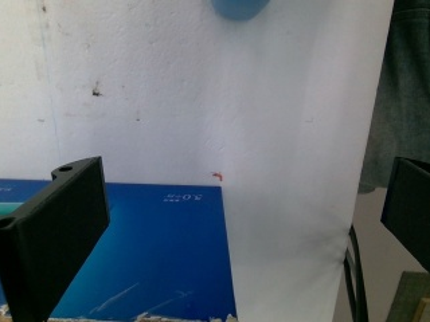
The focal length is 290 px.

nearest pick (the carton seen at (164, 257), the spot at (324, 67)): the carton seen at (164, 257)
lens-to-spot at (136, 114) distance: 268 mm
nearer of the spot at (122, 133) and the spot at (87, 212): the spot at (87, 212)
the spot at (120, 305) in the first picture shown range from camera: 144 mm
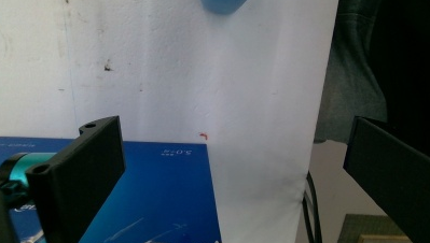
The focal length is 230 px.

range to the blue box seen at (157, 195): 185 mm
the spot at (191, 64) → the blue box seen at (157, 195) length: 150 mm
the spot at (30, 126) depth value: 268 mm
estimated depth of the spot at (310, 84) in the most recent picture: 288 mm
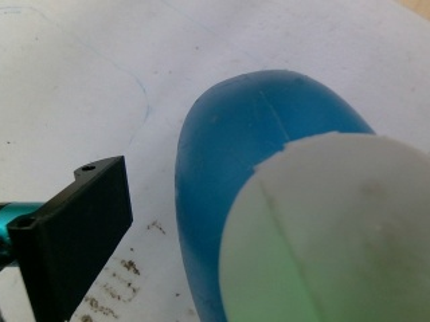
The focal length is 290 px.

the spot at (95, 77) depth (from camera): 253 mm
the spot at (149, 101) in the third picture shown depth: 245 mm
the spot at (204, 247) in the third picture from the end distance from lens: 194 mm
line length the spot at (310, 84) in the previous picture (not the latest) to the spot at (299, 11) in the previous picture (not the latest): 86 mm
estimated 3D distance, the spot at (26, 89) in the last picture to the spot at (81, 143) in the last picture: 69 mm
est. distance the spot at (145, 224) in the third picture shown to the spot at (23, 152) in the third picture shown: 116 mm
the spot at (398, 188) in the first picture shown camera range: 92 mm
